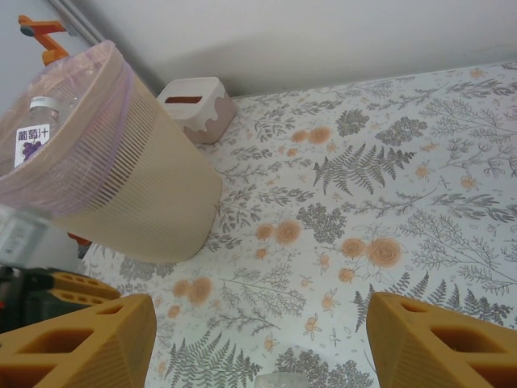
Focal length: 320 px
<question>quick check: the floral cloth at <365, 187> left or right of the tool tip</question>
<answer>right</answer>
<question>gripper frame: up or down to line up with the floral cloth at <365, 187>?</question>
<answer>down</answer>
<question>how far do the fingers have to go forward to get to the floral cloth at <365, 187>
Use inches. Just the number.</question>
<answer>14.2</answer>
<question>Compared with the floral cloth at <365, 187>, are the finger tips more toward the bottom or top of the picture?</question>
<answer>bottom</answer>
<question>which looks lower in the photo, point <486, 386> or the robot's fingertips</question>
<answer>point <486, 386></answer>
